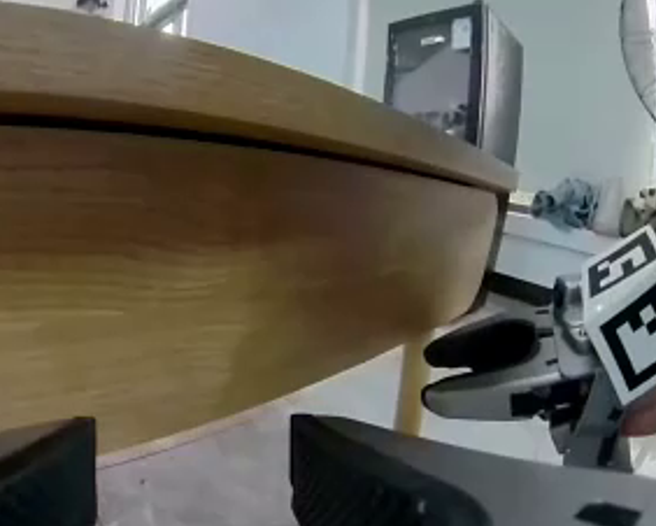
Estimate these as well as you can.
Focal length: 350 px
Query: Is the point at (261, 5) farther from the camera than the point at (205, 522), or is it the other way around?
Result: The point at (261, 5)
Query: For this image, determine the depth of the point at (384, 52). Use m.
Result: 2.32 m
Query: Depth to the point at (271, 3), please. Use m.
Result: 2.61 m
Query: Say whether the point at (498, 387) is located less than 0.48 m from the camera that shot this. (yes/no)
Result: Yes
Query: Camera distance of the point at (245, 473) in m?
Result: 0.48 m
